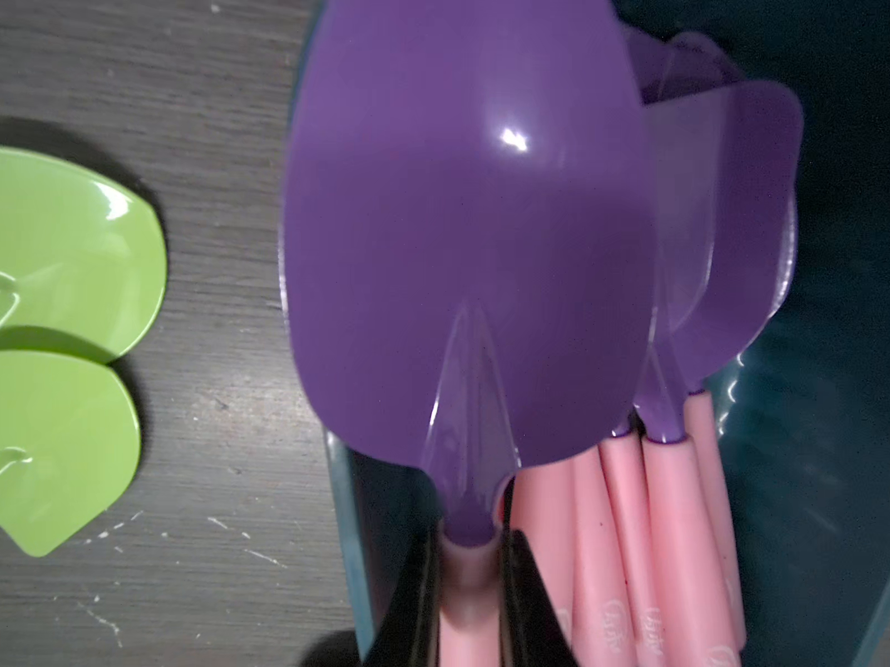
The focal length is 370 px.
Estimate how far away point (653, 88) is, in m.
0.103
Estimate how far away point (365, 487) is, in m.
0.100
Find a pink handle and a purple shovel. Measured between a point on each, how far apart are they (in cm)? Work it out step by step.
Pink handle: at (698, 628), depth ≈ 13.4 cm
Purple shovel: at (469, 283), depth ≈ 7.0 cm
Difference in the image plane ≈ 13.4 cm
Depth difference = 13.4 - 7.0 = 6.4 cm
Distance = sqrt(difference in the image plane^2 + depth difference^2) = sqrt(13.4^2 + 6.4^2) = 14.8 cm
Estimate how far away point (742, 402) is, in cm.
15.7
